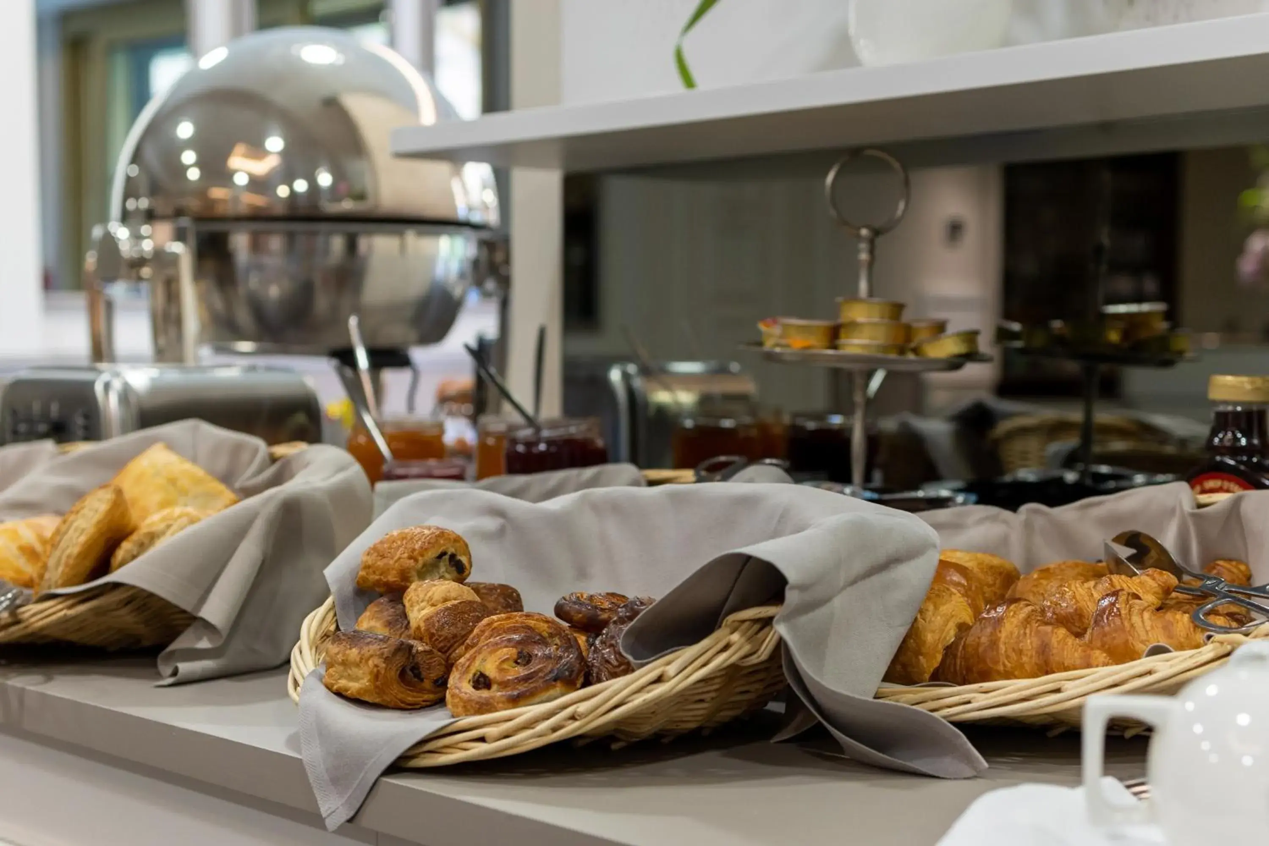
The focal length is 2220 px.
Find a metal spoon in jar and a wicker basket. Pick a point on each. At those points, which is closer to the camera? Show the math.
Metal spoon in jar: at (366, 390), depth ≈ 227.3 cm
Wicker basket: at (603, 705), depth ≈ 143.6 cm
Compare the depths: 143.6 < 227.3
Closer to the camera: wicker basket
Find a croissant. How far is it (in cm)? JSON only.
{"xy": [1015, 647], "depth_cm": 148.6}
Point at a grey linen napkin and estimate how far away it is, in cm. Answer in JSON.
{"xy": [696, 590], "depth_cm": 146.5}
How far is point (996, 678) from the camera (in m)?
1.495
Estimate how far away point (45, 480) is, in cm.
197.3
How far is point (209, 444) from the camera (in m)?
2.043
